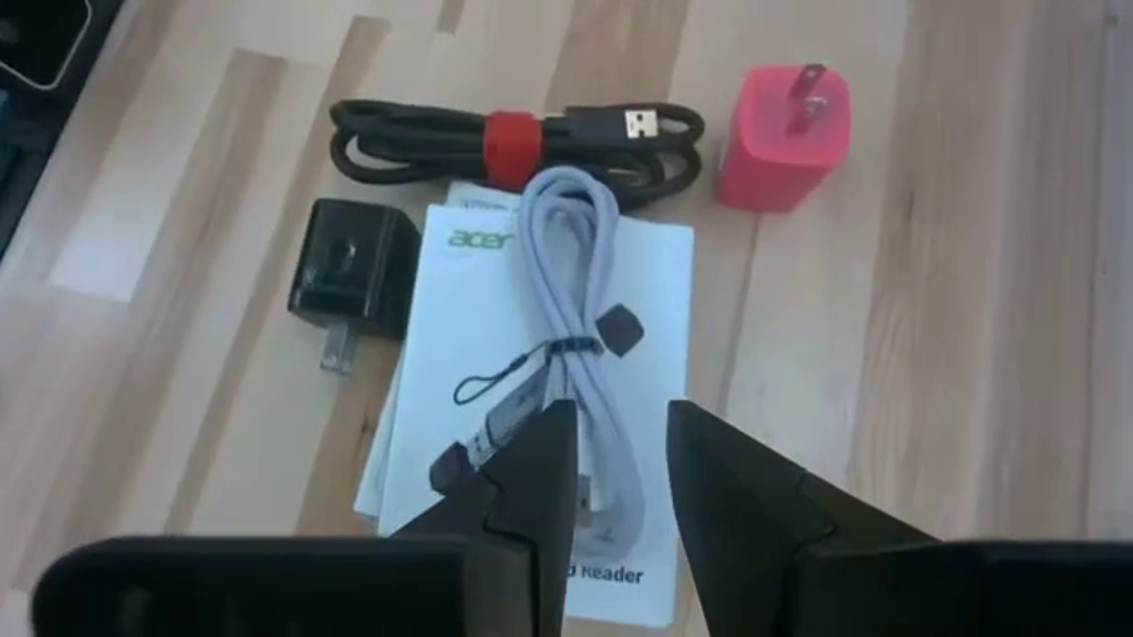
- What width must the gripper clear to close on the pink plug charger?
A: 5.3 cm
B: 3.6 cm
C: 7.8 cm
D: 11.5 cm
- B: 3.6 cm
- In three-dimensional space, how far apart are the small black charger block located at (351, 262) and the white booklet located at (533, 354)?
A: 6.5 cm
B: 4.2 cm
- A: 6.5 cm
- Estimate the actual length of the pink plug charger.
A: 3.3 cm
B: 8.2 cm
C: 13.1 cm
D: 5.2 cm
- D: 5.2 cm
